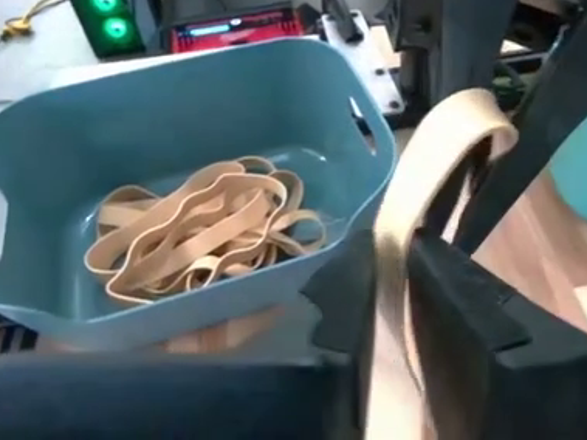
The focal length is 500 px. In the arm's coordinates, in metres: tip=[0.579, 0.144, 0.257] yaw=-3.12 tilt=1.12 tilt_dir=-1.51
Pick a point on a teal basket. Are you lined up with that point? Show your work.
Teal basket: pixel (256, 99)
Spot straight below the gripper: (396, 253)
Offset right in the image ≈ -0.107 m
Offset up in the image ≈ 0.285 m
Image right, in the arm's axes = (cos(yaw), sin(yaw)) = (cos(-3.12), sin(-3.12)) = (-1.000, -0.022)
Image up, in the arm's axes = (-sin(yaw), cos(yaw)) = (0.022, -1.000)
Move = offset right × image right + offset up × image up = -0.107 × (-1.000, -0.022) + 0.285 × (0.022, -1.000) = (0.113, -0.283) m
New position = tip + move = (0.579, 0.144) + (0.113, -0.283) = (0.692, -0.139) m
Distance to move = √(0.113² + (-0.283)²) = 0.305 m
Lined up (within 0.02 m)? 0.305 ≥ 0.02, so no
